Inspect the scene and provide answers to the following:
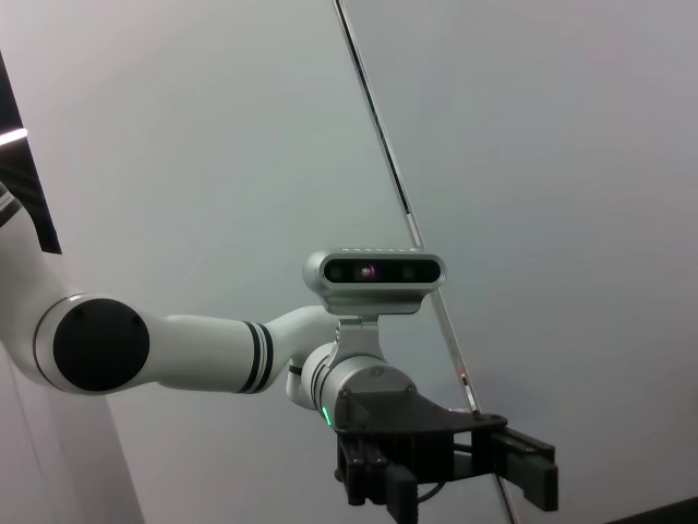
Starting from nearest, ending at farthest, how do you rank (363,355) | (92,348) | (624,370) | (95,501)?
(92,348), (363,355), (624,370), (95,501)

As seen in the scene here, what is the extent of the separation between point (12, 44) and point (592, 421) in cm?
74.1

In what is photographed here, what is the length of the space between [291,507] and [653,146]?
20.56 inches

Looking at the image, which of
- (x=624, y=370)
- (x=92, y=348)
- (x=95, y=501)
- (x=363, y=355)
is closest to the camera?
(x=92, y=348)

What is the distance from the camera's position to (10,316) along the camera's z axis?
1.336 feet

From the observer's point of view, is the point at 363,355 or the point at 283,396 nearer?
the point at 363,355

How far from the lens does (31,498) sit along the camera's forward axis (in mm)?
1787

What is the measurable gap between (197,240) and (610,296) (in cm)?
43.2

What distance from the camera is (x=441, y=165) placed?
689mm

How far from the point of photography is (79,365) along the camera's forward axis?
0.40 metres

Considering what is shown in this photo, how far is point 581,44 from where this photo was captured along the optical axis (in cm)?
68.8

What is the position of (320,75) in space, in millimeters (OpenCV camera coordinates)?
(-39, -199, 702)

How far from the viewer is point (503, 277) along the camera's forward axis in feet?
2.23

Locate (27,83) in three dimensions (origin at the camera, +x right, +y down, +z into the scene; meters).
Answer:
(-0.363, -0.199, 0.737)

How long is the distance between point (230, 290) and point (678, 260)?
461 millimetres

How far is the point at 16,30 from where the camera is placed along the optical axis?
29.02 inches

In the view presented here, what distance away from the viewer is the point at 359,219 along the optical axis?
2.271 feet

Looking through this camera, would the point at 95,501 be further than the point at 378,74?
Yes

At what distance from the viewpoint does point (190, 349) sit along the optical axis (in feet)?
1.49

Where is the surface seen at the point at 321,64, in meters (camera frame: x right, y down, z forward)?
(-0.037, -0.211, 0.702)

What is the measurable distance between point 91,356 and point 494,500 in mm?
438

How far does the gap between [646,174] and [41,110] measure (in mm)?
649

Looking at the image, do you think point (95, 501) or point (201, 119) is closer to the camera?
point (201, 119)
